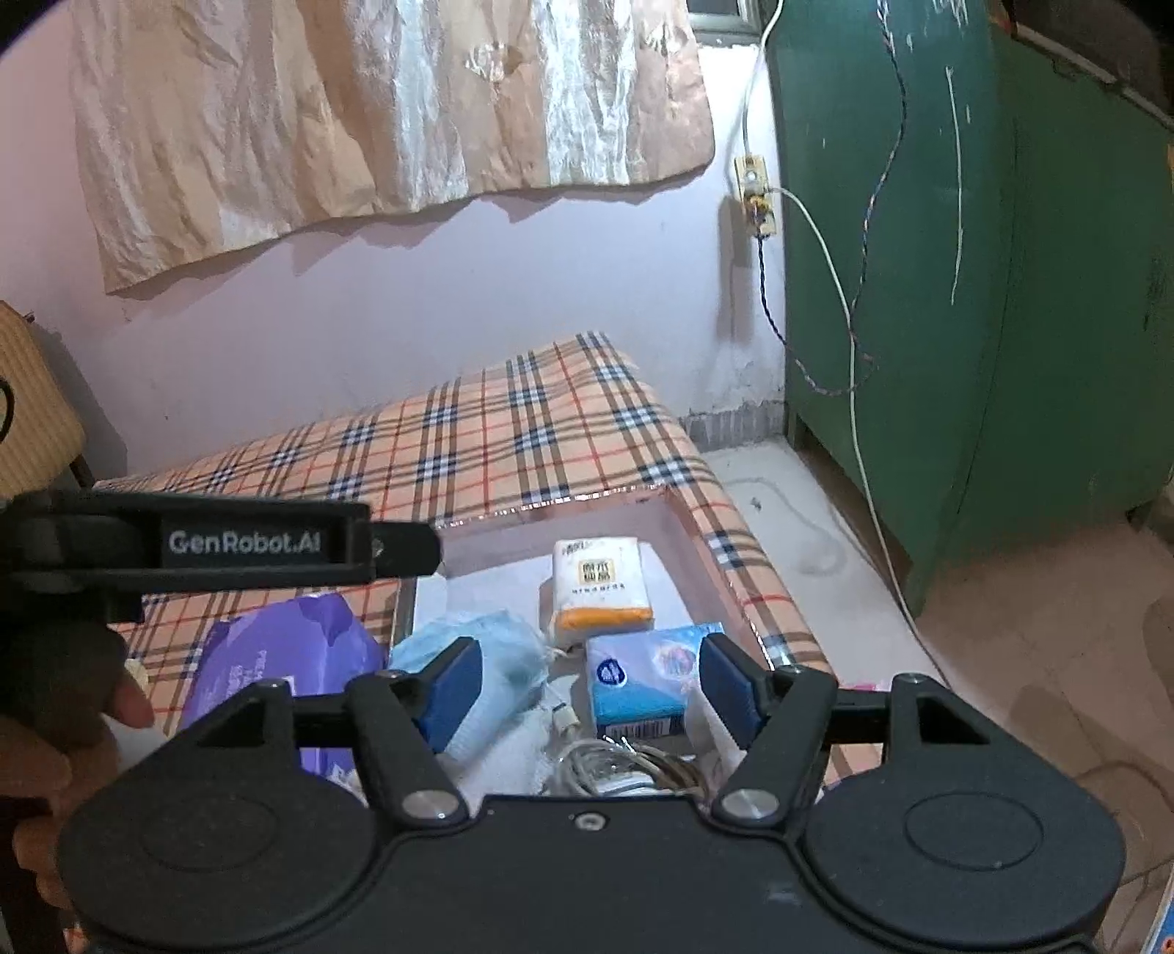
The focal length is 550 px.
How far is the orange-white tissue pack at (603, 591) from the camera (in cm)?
31.3
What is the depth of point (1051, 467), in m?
0.629
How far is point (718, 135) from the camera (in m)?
0.848
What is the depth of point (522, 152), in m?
0.817
